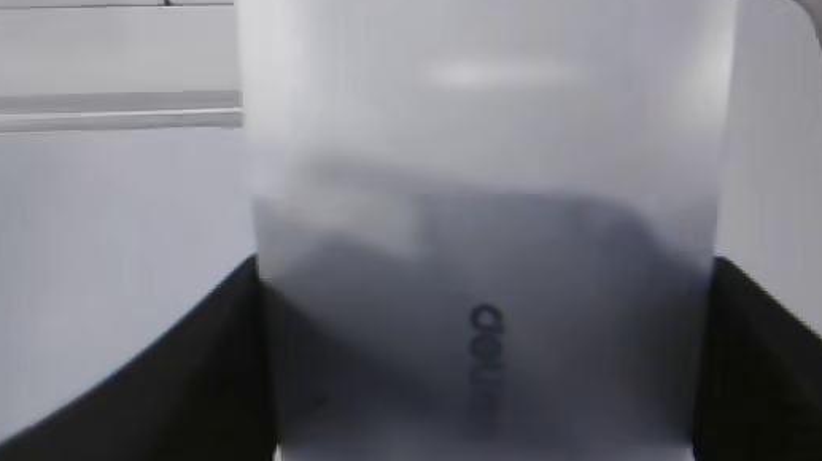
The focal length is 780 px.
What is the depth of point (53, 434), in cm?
7.3
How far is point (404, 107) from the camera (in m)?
0.10
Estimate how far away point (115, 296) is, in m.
0.45
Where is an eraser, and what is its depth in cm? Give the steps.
Location: (487, 151)
Edges: (253, 203), (716, 203)
Size in the image = 716 - 253 = 463 px
Physical size ≈ 5.9 cm
Depth = focal length * physical size / size in the image = 780 * 5.9 / 463 = 9.9 cm
